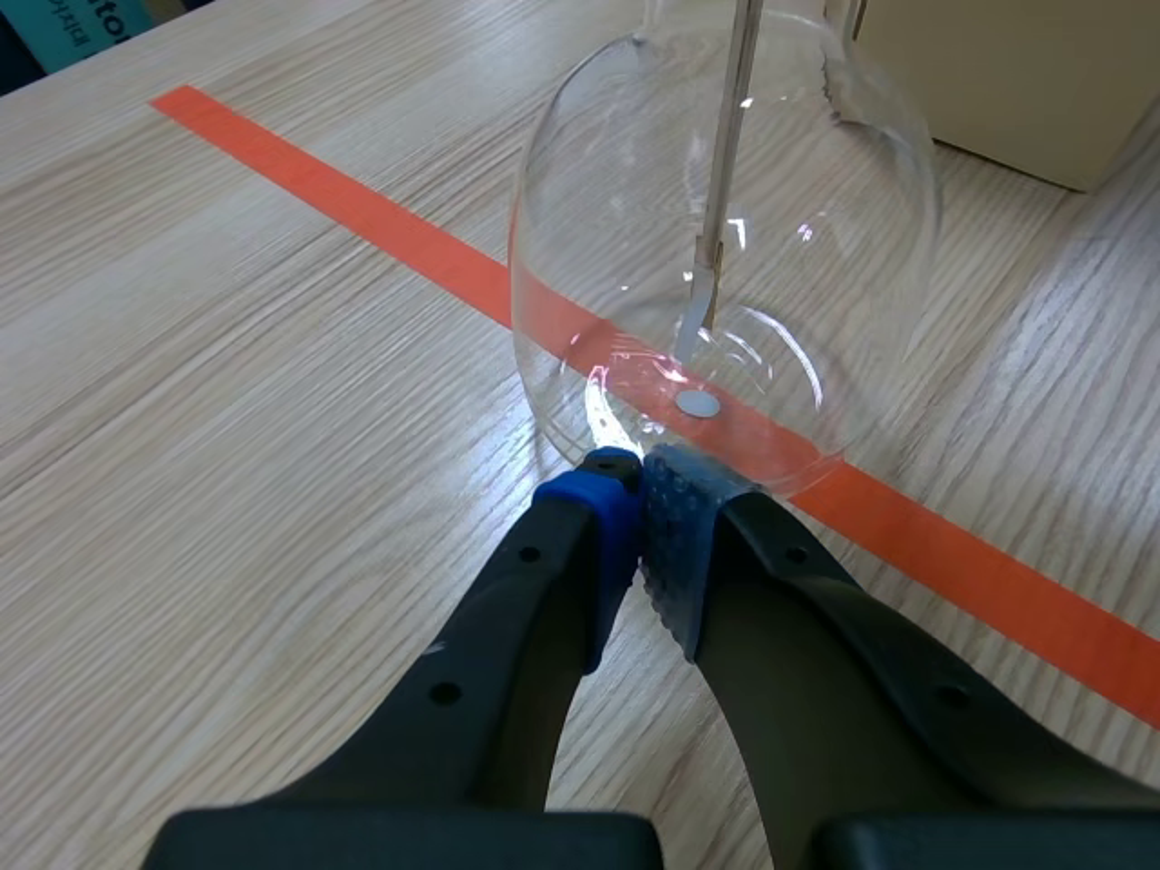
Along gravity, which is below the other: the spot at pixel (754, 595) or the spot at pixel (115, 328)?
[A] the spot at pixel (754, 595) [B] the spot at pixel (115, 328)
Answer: B
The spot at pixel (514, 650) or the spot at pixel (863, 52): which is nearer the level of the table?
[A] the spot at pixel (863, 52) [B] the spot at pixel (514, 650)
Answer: A
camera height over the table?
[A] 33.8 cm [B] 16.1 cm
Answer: B
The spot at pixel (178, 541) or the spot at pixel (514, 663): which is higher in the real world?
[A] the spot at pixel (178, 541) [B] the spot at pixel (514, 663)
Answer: B
